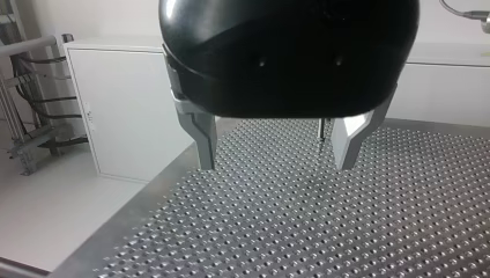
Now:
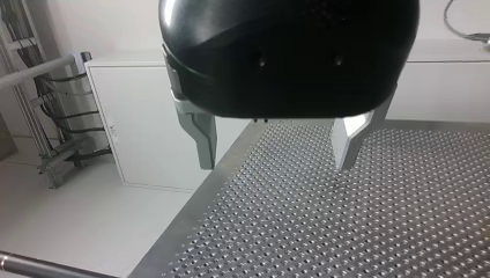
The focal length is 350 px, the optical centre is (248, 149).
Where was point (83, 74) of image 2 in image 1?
[64, 57]
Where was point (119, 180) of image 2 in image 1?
[95, 170]
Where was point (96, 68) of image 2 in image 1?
[75, 50]
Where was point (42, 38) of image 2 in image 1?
[22, 16]
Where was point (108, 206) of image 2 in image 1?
[79, 197]
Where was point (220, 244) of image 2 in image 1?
[168, 239]
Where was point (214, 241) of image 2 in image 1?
[162, 235]
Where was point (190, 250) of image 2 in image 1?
[132, 244]
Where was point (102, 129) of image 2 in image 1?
[79, 115]
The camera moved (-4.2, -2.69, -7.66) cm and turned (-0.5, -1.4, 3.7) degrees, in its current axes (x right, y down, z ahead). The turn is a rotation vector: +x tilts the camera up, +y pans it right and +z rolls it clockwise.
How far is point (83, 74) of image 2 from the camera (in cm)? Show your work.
In image 1: (64, 57)
Lens distortion: small
Without the rotation = (64, 57) rotated by (0.5, 1.4, -3.7) degrees = (69, 67)
Disparity in x = 69 - 83 = -14 px
Pixels from centre = 69 - 248 = -179 px
Depth = (focal length · move right - pixels from centre · move ahead) / disparity = (350 · (-4.2) - (-179) · (-7.66)) / (-14) = (-1470 - 1371.14) / (-14) = -2841.14 / (-14) = 202.9 cm
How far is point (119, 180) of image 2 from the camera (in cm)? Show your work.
In image 1: (95, 170)
Lens distortion: small
Without the rotation = (95, 170) rotated by (0.5, 1.4, -3.7) degrees = (107, 176)
Disparity in x = 107 - 119 = -12 px
Pixels from centre = 107 - 248 = -141 px
Depth = (focal length · move right - pixels from centre · move ahead) / disparity = (350 · (-4.2) - (-141) · (-7.66)) / (-12) = (-1470 - 1080.06) / (-12) = -2550.06 / (-12) = 212.5 cm
